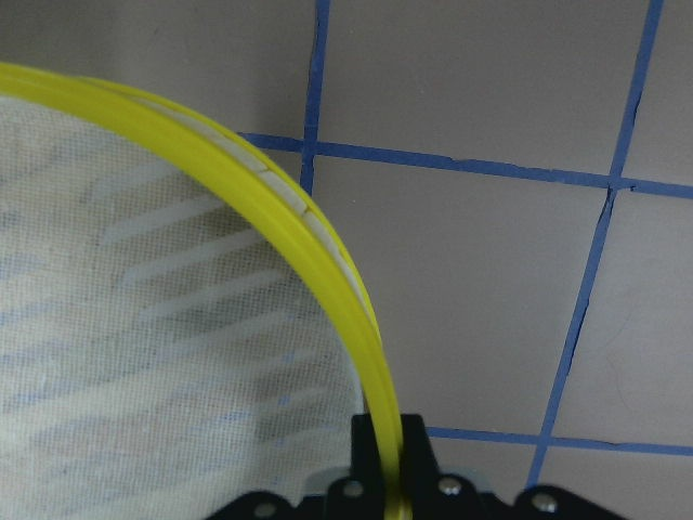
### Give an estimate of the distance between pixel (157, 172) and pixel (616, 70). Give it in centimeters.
34.2 cm

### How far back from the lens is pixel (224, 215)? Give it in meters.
0.171 m

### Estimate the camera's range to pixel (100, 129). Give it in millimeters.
165 mm

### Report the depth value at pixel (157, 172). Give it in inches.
6.7 in

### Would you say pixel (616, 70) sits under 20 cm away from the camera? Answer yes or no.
No

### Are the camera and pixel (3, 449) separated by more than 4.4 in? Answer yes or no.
Yes

